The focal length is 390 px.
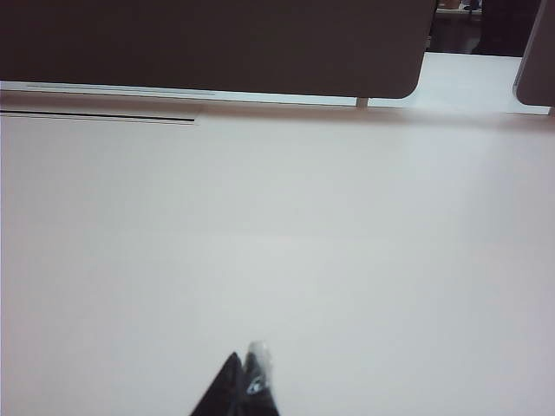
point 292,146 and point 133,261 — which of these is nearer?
point 133,261

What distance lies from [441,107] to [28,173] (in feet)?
2.50

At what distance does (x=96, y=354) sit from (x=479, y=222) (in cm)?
40.0

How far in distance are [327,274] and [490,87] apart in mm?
910

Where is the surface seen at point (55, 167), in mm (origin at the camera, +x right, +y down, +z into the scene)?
(-293, -51, 513)

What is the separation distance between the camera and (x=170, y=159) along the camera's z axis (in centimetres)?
55.3

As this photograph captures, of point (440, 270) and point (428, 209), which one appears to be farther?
point (428, 209)

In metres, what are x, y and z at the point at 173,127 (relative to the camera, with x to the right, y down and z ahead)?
(-0.181, -0.132, 0.660)

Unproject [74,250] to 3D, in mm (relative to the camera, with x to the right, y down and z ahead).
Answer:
(-194, 40, 369)

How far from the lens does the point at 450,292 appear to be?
342 millimetres

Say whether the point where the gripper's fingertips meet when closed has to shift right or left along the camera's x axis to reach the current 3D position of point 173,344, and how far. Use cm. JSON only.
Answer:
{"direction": "left", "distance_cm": 6.9}

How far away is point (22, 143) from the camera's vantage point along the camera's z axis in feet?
1.88

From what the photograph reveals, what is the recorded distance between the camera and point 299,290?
13.19 inches

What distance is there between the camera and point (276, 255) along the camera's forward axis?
1.232ft

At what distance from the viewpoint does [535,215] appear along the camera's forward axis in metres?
0.47

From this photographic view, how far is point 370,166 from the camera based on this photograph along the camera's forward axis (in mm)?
562

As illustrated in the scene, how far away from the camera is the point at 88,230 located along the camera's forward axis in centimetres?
39.5

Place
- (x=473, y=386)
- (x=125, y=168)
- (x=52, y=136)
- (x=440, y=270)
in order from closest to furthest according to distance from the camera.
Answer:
(x=473, y=386), (x=440, y=270), (x=125, y=168), (x=52, y=136)

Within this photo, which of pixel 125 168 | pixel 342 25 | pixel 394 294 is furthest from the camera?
pixel 342 25

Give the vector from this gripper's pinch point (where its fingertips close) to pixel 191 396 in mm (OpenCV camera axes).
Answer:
(-48, 81, 152)

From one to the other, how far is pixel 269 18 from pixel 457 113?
41.9 centimetres

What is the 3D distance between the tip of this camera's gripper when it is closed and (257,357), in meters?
0.19

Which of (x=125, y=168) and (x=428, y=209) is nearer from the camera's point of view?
(x=428, y=209)

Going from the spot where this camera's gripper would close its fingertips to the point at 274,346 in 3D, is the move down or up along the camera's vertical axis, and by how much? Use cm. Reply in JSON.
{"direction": "down", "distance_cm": 6.3}

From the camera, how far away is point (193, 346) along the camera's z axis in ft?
0.92

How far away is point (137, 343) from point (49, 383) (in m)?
0.06

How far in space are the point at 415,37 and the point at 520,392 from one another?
0.66m
